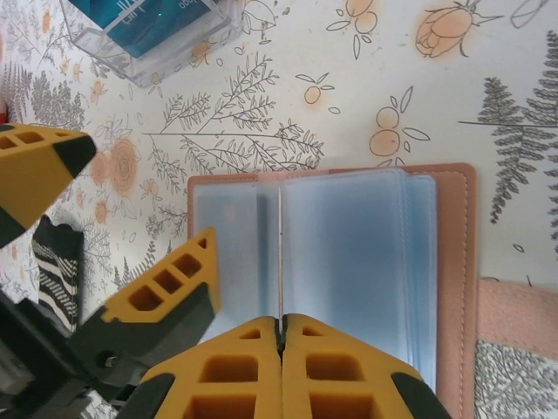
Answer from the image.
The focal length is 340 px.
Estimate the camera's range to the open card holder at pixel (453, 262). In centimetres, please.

12.3 cm

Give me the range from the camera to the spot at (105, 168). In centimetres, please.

29.2 cm

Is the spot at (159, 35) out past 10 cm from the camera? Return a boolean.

true

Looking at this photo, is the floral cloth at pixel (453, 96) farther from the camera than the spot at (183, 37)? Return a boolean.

false

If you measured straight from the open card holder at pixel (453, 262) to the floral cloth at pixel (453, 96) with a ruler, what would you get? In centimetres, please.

6.0 cm

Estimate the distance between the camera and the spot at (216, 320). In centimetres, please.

19.7 cm

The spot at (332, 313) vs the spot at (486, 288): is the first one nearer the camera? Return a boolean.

false

